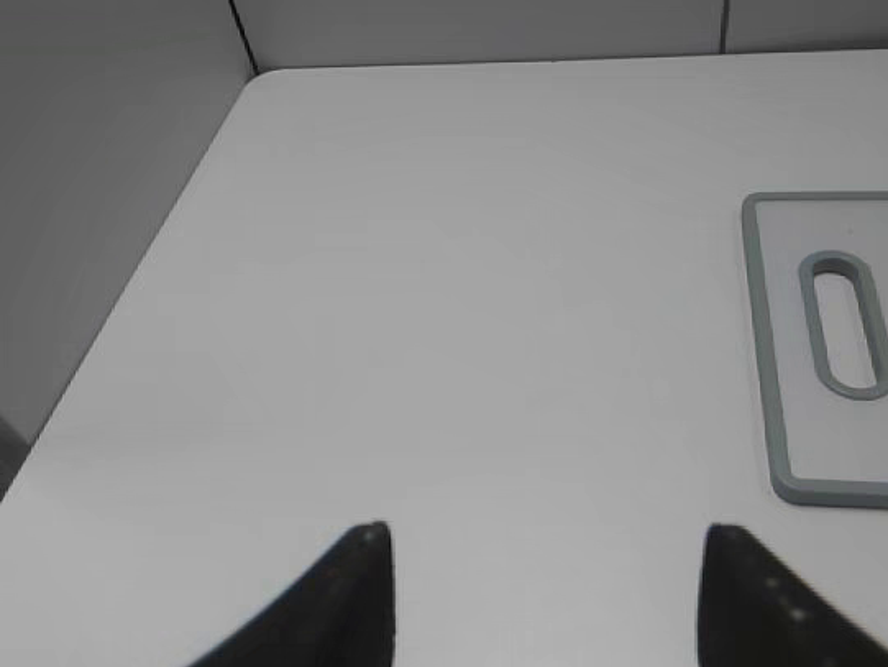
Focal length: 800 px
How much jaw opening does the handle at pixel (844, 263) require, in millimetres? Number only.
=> 40
